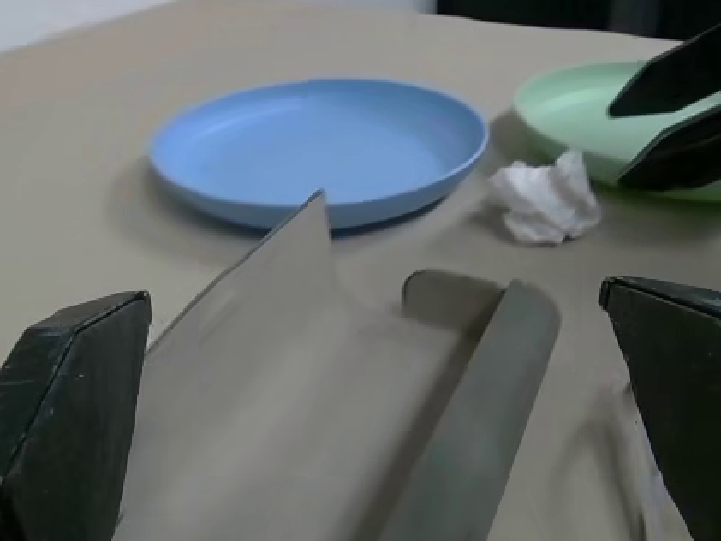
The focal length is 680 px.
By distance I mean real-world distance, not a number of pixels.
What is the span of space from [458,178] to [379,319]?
10.5 centimetres

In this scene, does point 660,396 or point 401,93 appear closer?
point 660,396

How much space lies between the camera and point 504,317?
0.727 ft

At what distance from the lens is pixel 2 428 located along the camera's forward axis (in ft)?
0.20

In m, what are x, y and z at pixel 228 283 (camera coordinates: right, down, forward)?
(-0.041, 0.004, 0.209)

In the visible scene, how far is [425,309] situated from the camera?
0.26 m

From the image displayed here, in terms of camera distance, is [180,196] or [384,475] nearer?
[384,475]

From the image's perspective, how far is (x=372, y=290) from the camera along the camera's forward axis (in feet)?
0.93

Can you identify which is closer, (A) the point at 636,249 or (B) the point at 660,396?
(B) the point at 660,396

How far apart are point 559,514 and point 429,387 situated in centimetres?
5.6

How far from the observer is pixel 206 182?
36.4 cm

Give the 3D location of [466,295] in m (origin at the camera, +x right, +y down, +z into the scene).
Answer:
(0.037, 0.009, 0.244)

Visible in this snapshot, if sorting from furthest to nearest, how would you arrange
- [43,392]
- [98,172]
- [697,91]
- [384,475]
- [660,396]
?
[98,172] > [697,91] > [384,475] > [660,396] > [43,392]

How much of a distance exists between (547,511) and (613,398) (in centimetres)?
5.5

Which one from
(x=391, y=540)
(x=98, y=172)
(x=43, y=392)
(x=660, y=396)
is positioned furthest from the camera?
(x=98, y=172)

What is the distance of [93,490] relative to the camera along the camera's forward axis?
2.95 inches

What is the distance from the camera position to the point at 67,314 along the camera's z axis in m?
0.08

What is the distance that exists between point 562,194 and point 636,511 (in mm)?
150

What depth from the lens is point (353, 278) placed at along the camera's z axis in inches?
11.46

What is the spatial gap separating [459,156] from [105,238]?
19.2 centimetres

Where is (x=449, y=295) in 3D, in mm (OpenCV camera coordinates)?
(32, 9, 247)

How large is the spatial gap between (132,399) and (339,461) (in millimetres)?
126

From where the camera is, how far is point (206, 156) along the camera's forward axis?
39.4cm
